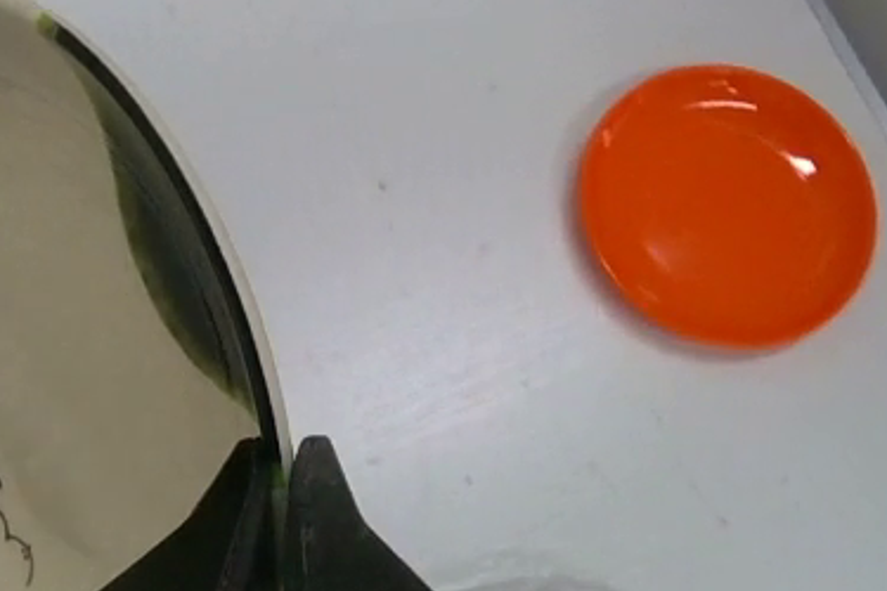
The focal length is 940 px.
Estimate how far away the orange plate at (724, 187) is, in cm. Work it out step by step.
Real size ≈ 15.0 cm
Opposite edges: (646, 83), (810, 329)
Apparent size = √((810 − 646)² + (329 − 83)²) = 296 px
Depth = focal length × real size / apparent size = 940 × 15.0 / 296 = 47.6 cm
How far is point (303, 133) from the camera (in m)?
0.485
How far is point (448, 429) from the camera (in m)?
0.451
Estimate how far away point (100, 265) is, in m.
0.176
